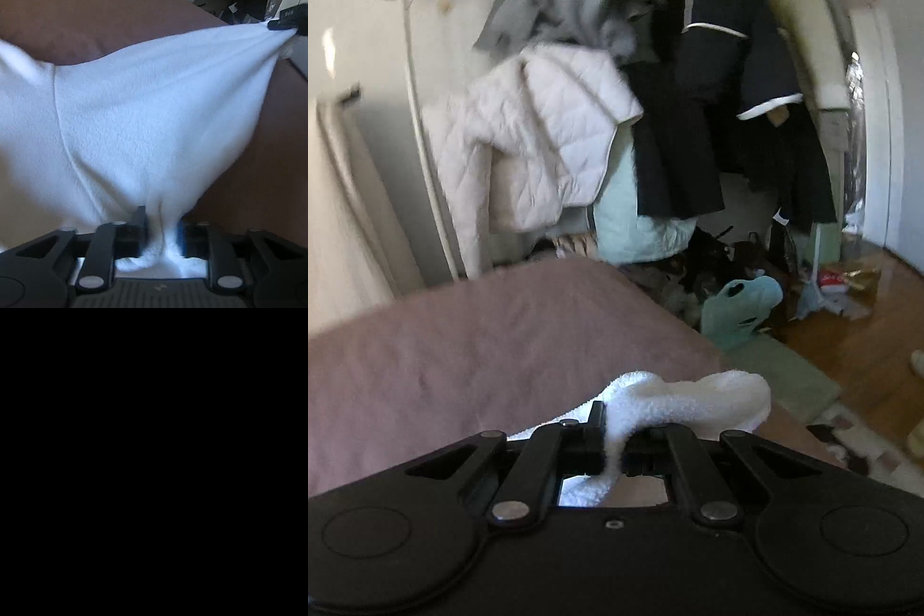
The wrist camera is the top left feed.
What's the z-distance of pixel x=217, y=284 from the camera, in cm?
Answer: About 5.9 cm
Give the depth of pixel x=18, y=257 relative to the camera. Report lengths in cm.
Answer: About 6.6 cm
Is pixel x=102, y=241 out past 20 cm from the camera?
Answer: Nope
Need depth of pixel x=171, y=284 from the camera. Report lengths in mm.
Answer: About 61 mm
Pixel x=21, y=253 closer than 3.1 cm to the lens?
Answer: Nope
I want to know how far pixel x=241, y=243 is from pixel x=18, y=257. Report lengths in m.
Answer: About 0.088 m
